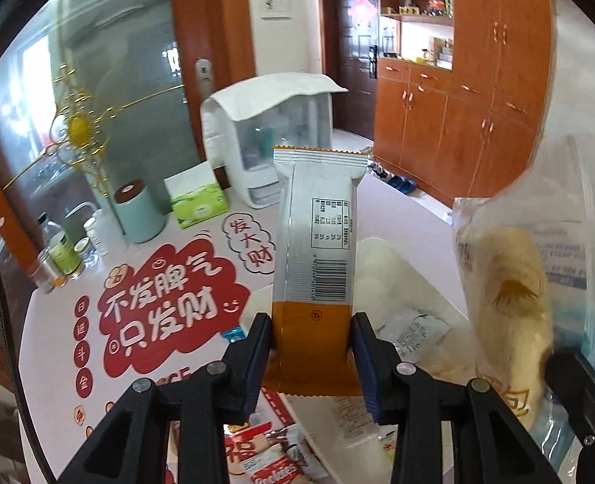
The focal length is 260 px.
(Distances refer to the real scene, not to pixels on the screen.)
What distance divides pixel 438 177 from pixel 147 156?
1.937m

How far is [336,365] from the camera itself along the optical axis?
10.0 cm

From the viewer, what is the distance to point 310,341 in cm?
10.0

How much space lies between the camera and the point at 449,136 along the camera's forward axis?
1491 millimetres

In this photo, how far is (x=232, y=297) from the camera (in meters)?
0.432

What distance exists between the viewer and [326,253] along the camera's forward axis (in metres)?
0.107

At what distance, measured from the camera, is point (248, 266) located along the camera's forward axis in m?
0.484

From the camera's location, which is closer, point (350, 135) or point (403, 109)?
point (403, 109)

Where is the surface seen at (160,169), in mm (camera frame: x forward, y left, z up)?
(613, 376, 203)

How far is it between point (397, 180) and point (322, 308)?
7.119 ft

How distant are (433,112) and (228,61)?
1.620 metres

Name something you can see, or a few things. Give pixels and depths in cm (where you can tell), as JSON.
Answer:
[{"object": "red cookie packet", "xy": [282, 478]}, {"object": "mint canister", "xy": [139, 212], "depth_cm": 52.2}, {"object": "white cloth-topped appliance", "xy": [263, 141], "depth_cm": 52.6}, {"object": "worktop", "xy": [56, 323]}, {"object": "green tissue box", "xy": [199, 201], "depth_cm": 57.5}, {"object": "white basket", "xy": [408, 283], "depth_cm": 35.5}]

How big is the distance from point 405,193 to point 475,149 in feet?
2.330

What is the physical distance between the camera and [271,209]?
61.8cm

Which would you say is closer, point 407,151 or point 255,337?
point 255,337

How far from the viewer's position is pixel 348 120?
3.037 m

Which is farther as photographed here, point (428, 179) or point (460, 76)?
point (428, 179)

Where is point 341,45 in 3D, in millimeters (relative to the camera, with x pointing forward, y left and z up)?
(2436, -511, 2441)
